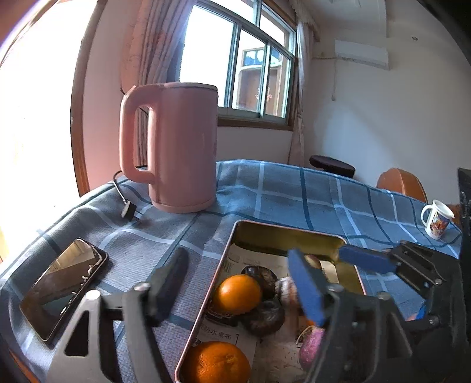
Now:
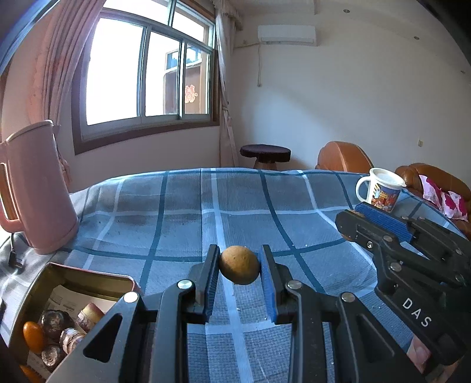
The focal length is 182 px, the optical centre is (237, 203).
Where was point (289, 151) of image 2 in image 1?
[354, 169]
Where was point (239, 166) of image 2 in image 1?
hidden
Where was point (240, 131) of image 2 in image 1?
[310, 140]
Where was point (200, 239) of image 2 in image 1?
[339, 224]
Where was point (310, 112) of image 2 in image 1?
[377, 134]
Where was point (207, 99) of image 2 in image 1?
[285, 103]
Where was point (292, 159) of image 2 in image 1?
[354, 177]
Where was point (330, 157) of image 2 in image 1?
[392, 182]
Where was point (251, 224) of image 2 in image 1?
[366, 222]
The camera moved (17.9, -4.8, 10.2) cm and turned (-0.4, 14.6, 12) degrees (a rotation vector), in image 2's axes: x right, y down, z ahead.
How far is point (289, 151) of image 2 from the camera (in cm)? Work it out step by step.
In image 1: (354, 169)
Lens distortion: too large to triangulate
Depth ≈ 196.7 cm
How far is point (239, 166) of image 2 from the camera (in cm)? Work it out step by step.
In image 1: hidden, so can't triangulate
Depth ≈ 255.1 cm
